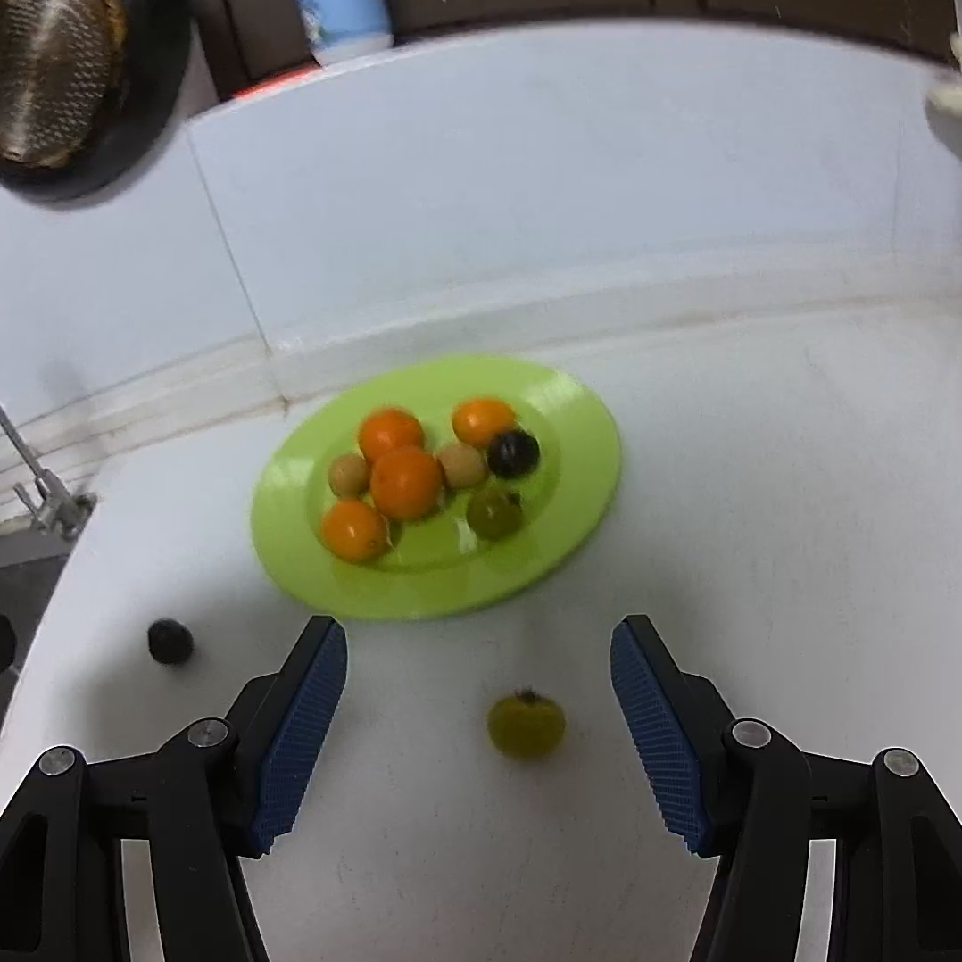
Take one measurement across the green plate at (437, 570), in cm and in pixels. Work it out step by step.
Real size: about 21.4 cm
Edges: (253, 531), (619, 446)
Size in pixels = sqrt((619 - 253)^2 + (531 - 446)^2) = 376 px
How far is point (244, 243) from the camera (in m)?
0.361
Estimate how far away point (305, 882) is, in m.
0.167
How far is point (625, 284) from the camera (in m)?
0.399
